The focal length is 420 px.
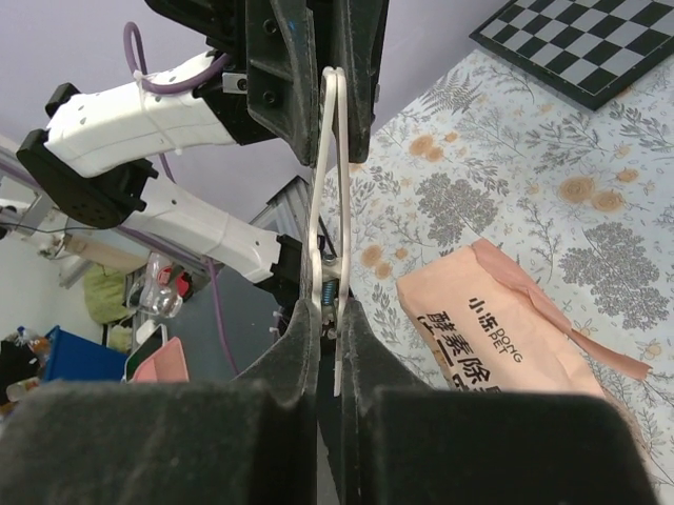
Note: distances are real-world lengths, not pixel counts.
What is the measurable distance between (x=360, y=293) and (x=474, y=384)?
1.122 feet

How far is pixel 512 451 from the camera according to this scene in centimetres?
3.0

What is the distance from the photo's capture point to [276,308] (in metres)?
0.75

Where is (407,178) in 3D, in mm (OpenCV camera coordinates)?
(119, -135, 707)

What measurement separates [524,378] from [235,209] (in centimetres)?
71.9

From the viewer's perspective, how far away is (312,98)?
0.14 m

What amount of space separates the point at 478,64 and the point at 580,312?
493 millimetres

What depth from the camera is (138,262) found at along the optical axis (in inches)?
42.22

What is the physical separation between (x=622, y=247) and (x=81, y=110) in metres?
0.57

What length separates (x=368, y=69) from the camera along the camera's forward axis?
5.90 inches

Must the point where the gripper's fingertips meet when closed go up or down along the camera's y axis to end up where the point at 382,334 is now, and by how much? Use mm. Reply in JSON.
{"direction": "down", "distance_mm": 91}

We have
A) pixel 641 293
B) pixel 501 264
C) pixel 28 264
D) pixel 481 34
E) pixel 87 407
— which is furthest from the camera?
pixel 28 264

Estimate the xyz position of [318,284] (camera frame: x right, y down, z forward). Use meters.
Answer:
(-0.006, 0.009, 0.142)

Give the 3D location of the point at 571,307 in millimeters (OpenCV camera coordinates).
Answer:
(263, 57, 461)

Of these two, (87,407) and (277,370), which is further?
(277,370)

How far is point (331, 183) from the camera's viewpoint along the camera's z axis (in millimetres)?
820

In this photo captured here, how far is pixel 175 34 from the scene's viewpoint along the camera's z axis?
25.19 inches

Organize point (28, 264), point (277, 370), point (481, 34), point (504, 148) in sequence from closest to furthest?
point (277, 370)
point (504, 148)
point (481, 34)
point (28, 264)

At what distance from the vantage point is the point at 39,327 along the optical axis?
2463 millimetres

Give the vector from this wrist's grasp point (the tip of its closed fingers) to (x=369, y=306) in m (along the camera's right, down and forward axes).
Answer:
(0.050, 0.056, 0.482)

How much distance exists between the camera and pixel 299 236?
81.0 centimetres

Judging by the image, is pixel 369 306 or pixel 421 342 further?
pixel 369 306

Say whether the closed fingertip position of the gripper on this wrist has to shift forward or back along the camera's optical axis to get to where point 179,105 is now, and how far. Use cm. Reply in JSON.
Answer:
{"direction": "forward", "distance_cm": 17.4}

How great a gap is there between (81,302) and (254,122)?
3075mm

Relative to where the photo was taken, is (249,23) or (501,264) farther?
(501,264)

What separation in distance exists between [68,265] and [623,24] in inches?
59.97

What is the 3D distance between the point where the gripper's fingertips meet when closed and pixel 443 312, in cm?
25.3
